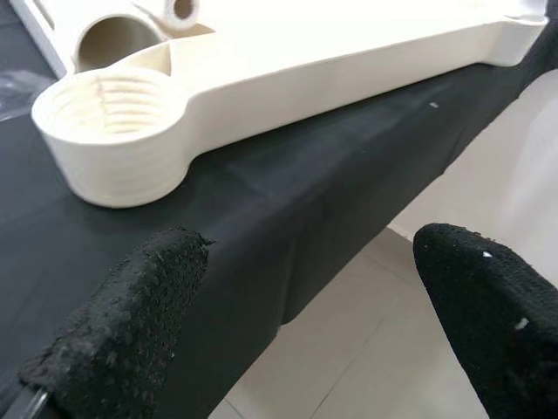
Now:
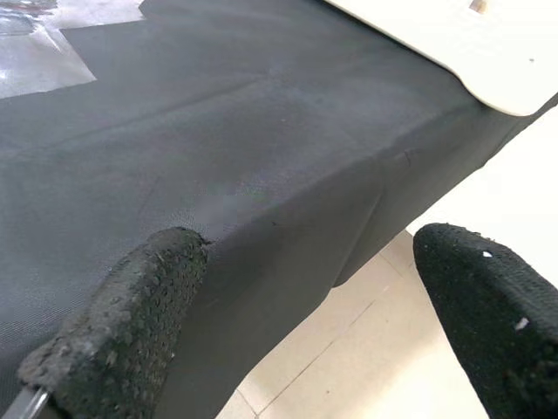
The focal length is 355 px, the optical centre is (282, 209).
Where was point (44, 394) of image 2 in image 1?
on the gripper
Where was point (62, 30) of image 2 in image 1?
out of view
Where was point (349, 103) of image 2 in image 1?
hidden
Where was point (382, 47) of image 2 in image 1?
hidden
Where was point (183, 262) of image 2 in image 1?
on the gripper
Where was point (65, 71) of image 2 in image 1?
out of view
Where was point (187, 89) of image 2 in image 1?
hidden
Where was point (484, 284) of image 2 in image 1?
on the gripper
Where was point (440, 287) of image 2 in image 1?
on the gripper
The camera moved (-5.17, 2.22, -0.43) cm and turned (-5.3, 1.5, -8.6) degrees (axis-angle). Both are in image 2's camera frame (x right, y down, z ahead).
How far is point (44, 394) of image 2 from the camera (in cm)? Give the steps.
In image 1: it moves with the camera, so can't triangulate
Depth by eye ≈ 5.0 cm
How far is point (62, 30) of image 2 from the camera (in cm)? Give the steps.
In image 1: out of view, so can't triangulate
Depth by eye ≈ 21.8 cm
